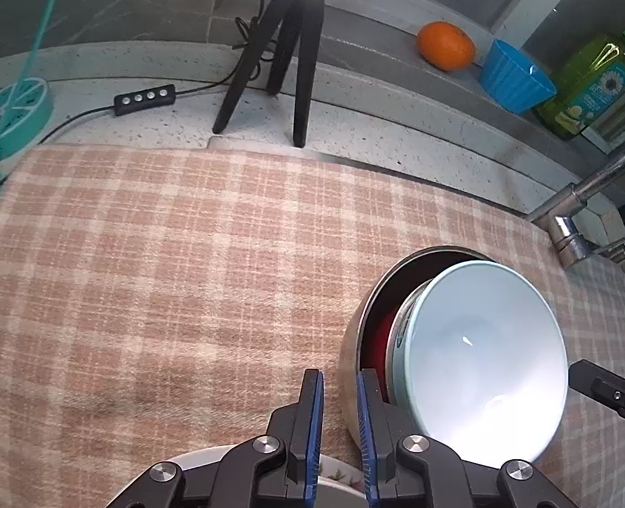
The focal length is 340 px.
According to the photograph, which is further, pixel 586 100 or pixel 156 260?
pixel 586 100

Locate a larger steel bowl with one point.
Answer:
(355, 366)

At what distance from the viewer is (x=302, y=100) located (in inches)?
11.50

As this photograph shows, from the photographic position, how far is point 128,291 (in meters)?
0.194

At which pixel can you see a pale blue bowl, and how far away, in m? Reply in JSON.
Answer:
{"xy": [489, 361], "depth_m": 0.142}

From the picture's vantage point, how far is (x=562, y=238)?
0.326 metres

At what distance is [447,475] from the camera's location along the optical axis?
5.8cm

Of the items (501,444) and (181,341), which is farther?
(181,341)

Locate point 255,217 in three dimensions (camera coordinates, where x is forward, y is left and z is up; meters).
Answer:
(0.247, 0.042, 0.027)

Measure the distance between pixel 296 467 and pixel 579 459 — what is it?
1.201ft

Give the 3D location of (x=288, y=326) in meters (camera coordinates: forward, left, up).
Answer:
(0.214, 0.016, -0.047)

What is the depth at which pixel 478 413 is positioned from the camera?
13.1 cm

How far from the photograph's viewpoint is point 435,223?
0.300m

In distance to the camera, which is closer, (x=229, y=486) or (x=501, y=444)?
(x=229, y=486)

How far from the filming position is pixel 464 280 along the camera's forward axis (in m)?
0.151

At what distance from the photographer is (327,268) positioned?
0.242 meters

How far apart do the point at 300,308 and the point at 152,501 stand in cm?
17.4

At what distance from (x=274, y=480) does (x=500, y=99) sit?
484mm

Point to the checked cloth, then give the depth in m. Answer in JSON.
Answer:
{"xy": [155, 267], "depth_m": 0.207}

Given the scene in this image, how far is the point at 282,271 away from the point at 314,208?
0.064 metres
